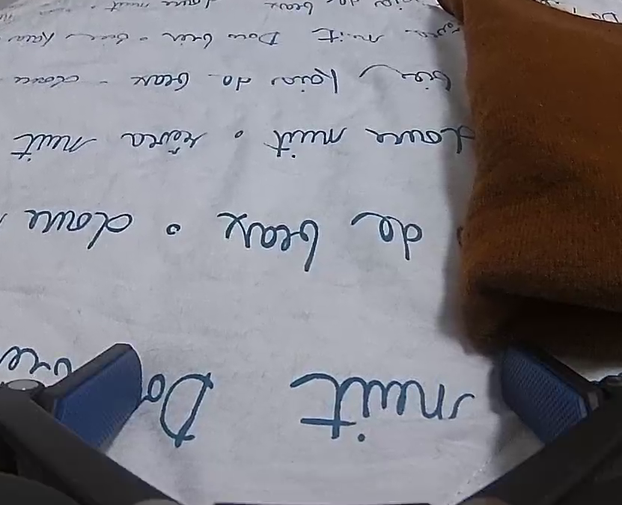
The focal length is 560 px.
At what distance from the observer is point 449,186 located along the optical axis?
0.669 feet

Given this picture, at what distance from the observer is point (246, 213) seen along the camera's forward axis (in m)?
0.200

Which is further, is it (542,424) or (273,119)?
(273,119)

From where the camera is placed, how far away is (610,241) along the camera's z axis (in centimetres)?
13.4

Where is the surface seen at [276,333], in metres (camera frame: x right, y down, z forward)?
(-0.010, 0.023, 0.157)

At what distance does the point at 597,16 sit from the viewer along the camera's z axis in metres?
0.366

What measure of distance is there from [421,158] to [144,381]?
0.139 m

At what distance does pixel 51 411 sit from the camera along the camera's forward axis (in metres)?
0.096

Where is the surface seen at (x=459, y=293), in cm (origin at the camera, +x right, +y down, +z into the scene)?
(4.4, 1.3, 16.3)

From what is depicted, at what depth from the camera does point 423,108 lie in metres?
0.254

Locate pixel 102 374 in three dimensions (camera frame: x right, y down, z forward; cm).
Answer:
(-4.7, 2.8, 11.9)

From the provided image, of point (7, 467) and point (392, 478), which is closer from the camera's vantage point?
point (7, 467)

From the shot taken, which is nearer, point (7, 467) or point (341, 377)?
point (7, 467)

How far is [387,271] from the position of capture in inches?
6.82

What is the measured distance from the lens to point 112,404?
123mm

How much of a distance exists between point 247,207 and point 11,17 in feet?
1.637

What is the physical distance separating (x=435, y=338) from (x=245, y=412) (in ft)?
0.182

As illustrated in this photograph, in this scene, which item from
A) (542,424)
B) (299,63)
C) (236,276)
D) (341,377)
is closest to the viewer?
(542,424)

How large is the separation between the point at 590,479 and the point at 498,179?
11.3 centimetres

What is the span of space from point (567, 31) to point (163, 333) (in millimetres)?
217

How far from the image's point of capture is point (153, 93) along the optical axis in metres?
0.286

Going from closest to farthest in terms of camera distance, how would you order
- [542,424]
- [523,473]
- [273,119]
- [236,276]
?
[523,473]
[542,424]
[236,276]
[273,119]

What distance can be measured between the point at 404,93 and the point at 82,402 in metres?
0.217
